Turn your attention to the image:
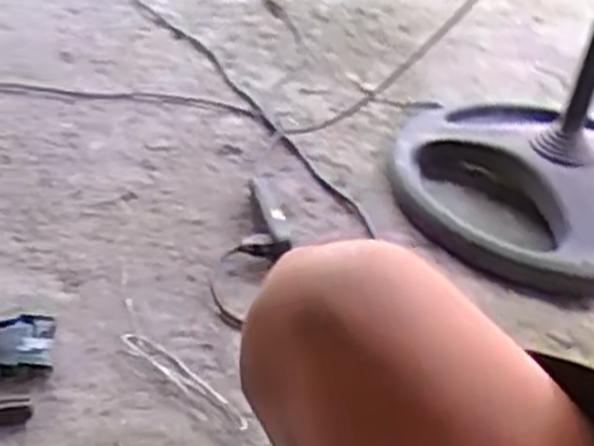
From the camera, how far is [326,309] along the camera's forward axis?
16.44 inches

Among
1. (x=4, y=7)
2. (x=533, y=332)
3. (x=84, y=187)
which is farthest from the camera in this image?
(x=4, y=7)

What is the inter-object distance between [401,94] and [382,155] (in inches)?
6.16

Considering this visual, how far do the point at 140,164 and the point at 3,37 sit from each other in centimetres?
46.2

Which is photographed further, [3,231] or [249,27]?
[249,27]

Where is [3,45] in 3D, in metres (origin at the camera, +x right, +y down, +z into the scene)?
(-0.505, -0.305, 1.515)

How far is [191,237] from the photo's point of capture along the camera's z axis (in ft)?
3.65

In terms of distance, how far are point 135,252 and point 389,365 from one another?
71.5 centimetres

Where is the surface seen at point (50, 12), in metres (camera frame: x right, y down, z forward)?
(-0.455, -0.388, 1.625)

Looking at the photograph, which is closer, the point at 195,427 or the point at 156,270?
the point at 195,427

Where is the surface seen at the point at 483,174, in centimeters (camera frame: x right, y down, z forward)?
(27.3, -7.1, 126.2)

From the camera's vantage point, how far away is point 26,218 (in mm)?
1118

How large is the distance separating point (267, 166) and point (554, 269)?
44.0 centimetres

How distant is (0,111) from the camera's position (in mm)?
1343

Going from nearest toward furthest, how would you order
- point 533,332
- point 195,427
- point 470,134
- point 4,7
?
1. point 195,427
2. point 533,332
3. point 470,134
4. point 4,7

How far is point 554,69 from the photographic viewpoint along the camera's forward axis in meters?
1.78

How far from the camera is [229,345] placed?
97.2cm

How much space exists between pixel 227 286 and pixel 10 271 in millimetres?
256

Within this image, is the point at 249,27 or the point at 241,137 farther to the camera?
the point at 249,27

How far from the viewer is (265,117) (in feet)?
4.65

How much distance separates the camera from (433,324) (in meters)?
0.43

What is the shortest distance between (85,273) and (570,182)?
68.9 centimetres

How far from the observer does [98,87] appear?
1446mm
